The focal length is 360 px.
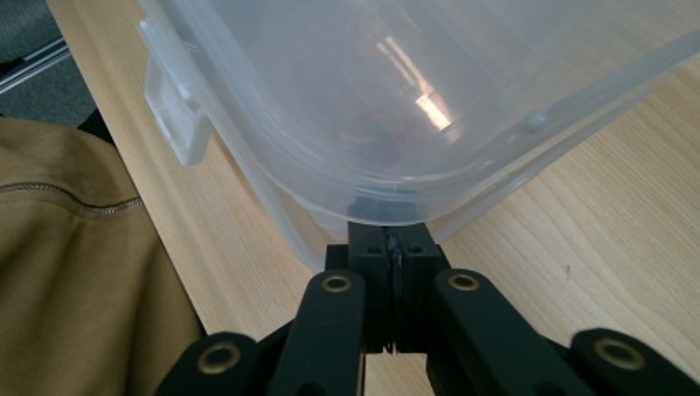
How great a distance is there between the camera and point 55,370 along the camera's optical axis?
23.3cm

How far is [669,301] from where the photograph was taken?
21.6 centimetres

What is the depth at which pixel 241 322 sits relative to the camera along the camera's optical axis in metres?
0.242

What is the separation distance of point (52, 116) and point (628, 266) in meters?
1.426

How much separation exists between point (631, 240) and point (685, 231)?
0.109 feet

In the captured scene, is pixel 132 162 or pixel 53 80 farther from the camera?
pixel 53 80

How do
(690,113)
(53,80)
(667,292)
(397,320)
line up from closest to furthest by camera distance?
(397,320) → (667,292) → (690,113) → (53,80)

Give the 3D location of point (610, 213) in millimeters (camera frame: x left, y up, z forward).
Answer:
(-172, -10, 234)

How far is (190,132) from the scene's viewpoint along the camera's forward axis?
205 millimetres

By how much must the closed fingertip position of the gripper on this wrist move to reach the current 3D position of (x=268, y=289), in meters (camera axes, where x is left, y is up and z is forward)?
(0.064, -0.056, 0.134)

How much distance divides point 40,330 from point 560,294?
336 millimetres

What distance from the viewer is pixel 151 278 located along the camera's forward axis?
28.3cm

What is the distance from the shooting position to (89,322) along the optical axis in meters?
0.252

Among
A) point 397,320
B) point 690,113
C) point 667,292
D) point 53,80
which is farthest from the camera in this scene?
point 53,80

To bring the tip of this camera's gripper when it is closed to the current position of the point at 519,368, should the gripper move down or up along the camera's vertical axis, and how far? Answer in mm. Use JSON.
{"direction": "down", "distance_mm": 17}

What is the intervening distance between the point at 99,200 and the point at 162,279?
0.306ft

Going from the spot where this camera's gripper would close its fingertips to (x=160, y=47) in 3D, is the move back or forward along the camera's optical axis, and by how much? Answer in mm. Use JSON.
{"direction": "forward", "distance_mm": 76}

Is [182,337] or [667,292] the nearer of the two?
[667,292]

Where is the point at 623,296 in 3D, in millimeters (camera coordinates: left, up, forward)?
(-169, -61, 220)

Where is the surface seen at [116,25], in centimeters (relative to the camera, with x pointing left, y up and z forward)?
(21.8, 16.2, 33.4)

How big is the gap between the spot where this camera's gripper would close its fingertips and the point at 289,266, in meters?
0.151

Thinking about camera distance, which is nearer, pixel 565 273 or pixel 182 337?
pixel 565 273

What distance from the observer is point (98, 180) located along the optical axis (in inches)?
12.32

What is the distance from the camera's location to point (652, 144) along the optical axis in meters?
0.246

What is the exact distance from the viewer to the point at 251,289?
0.248 m

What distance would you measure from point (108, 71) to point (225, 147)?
144 millimetres

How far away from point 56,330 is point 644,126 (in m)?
0.429
